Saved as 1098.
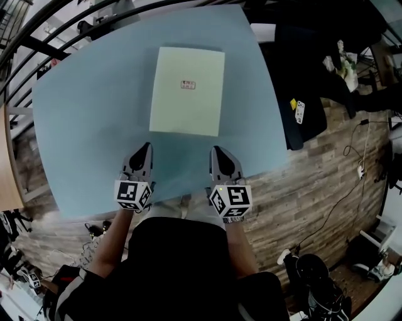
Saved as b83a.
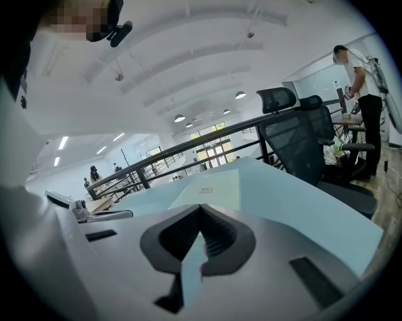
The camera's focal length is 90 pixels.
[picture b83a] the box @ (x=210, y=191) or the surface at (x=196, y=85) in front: The box @ (x=210, y=191)
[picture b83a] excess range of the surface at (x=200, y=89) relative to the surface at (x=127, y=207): 12 ft
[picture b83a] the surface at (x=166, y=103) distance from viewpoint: 15 ft
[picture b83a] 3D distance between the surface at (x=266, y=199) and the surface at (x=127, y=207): 3 ft
